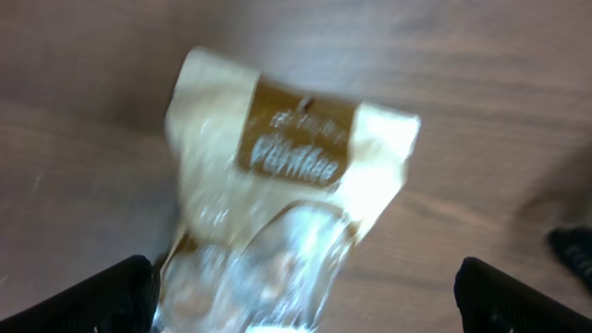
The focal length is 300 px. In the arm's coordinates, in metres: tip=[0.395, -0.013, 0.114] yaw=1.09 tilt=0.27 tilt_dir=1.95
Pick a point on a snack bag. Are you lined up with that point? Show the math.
Snack bag: at (290, 155)
Going straight down, the gripper lands at: (268, 186)
Error right in the image ≈ 0.014 m
Error up in the image ≈ 0.017 m
Image right, in the arm's axes = (cos(yaw), sin(yaw)) = (cos(1.09), sin(1.09)) = (0.462, 0.887)
Image up, in the arm's axes = (-sin(yaw), cos(yaw)) = (-0.887, 0.462)
Move = error right × image right + error up × image up = 0.014 × (0.462, 0.887) + 0.017 × (-0.887, 0.462) = (-0.009, 0.020) m
Target = tip + move = (0.395, -0.013) + (-0.009, 0.020) = (0.386, 0.007) m
Distance to move = √((-0.009)² + 0.020²) = 0.022 m
Lined up (within 0.02 m)? 0.022 ≥ 0.02, so no
